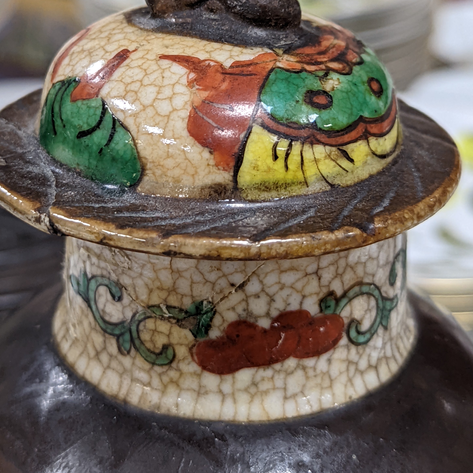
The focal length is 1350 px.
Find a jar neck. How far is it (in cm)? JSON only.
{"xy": [234, 330], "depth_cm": 34.5}
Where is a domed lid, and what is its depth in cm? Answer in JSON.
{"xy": [220, 110], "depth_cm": 33.4}
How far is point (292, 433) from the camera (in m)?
0.346
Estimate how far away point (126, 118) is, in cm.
33.9
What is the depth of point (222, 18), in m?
0.356
